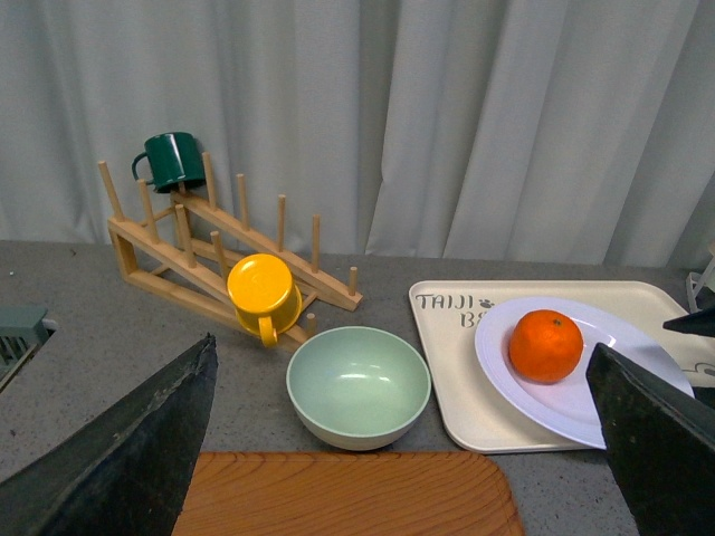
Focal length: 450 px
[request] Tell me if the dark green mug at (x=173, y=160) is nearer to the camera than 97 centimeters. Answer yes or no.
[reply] yes
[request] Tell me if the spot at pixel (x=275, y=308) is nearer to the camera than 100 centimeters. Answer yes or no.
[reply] yes
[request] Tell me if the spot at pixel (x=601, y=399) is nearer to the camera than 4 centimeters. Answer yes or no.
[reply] no
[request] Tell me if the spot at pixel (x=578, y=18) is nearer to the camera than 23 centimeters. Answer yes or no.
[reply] no
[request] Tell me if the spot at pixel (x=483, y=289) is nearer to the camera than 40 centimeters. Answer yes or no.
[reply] no
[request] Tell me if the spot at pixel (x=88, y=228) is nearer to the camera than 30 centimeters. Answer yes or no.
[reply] no
